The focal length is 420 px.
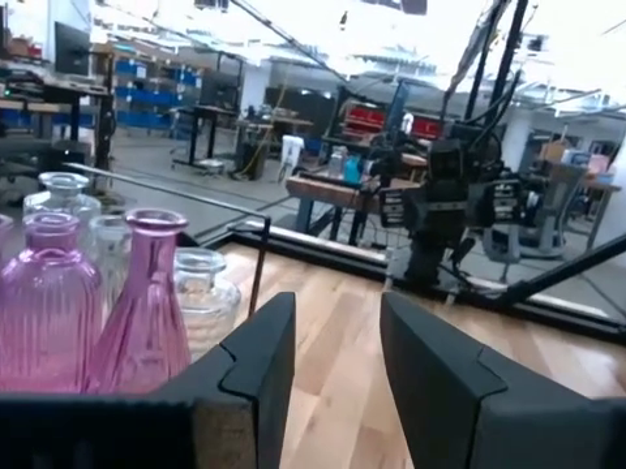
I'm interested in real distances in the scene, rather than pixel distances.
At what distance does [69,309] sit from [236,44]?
5554 mm

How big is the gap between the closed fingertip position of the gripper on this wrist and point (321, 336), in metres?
0.436

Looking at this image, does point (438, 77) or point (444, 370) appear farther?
point (438, 77)

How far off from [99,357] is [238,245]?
572 millimetres

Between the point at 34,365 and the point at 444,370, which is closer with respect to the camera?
the point at 444,370

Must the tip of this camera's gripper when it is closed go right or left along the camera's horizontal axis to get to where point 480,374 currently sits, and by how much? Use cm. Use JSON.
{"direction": "right", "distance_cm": 1.8}

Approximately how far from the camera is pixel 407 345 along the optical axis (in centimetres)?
8.5

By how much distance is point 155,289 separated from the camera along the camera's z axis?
23.2 centimetres

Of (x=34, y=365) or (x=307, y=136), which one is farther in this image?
(x=307, y=136)

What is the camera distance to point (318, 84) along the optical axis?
17.271 feet

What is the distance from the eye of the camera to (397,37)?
504.0 centimetres

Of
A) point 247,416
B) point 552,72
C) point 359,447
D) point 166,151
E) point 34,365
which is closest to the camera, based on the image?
point 247,416

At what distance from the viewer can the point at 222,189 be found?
4.986 meters

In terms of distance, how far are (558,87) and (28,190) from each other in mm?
5581

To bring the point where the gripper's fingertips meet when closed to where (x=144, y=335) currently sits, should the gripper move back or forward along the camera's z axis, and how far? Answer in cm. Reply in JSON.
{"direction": "forward", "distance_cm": 12.6}

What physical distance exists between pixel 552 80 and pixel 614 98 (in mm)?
707

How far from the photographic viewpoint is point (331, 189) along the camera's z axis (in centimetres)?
183.5

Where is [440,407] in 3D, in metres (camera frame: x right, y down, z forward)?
(0.022, 0.030, 0.072)

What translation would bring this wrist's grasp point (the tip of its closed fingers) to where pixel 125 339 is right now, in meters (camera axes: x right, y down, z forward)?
(-0.115, 0.040, 0.128)

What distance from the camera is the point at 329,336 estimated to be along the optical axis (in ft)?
1.755

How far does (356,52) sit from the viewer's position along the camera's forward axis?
5.132 meters

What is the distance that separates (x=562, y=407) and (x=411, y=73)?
5.557 metres

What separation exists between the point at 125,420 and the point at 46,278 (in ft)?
0.821

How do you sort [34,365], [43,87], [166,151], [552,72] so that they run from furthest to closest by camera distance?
1. [166,151]
2. [552,72]
3. [43,87]
4. [34,365]

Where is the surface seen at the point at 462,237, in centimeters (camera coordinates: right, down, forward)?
(25.7, 0.6, 73.3)

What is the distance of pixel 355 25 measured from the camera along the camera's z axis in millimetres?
5053

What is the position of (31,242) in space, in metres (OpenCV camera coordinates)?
(-0.166, 0.005, 0.244)
